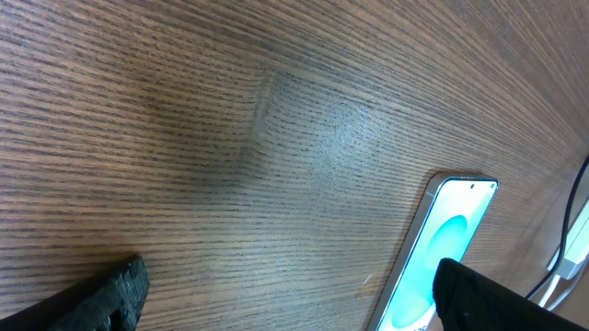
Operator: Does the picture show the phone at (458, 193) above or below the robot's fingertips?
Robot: The phone at (458, 193) appears above the robot's fingertips in the picture.
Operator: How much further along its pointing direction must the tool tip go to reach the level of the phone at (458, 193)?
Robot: Around 0.083 m forward.
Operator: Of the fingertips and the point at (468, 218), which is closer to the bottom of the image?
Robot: The fingertips are closer to the bottom edge than the point at (468, 218).
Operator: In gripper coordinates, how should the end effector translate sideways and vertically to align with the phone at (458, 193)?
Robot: It's 0.099 m right and 0.021 m down in the gripper's frame.
